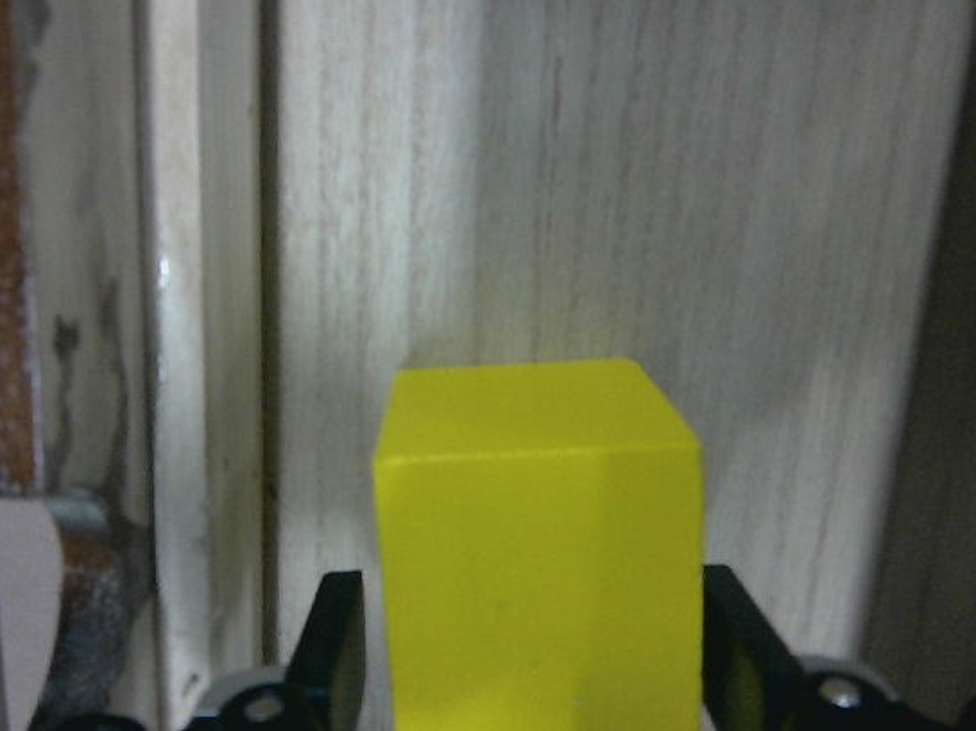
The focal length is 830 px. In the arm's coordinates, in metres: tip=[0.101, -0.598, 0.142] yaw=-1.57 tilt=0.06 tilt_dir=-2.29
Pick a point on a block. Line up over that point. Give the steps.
Block: at (538, 543)
Spot straight below the gripper: (525, 609)
Gap right in the image ≈ -0.002 m
Gap up in the image ≈ 0.027 m
Image right, in the arm's axes = (cos(yaw), sin(yaw)) = (cos(-1.57), sin(-1.57)) = (0.001, -1.000)
Image up, in the arm's axes = (-sin(yaw), cos(yaw)) = (1.000, 0.001)
Move = gap right × image right + gap up × image up = -0.002 × (0.001, -1.000) + 0.027 × (1.000, 0.001) = (0.027, 0.002) m
Goal = tip + move = (0.101, -0.598) + (0.027, 0.002) = (0.128, -0.596) m
Length of the move = √(0.027² + 0.002²) = 0.027 m
Lined up before the move (within 0.02 m)? 0.027 ≥ 0.02, so no
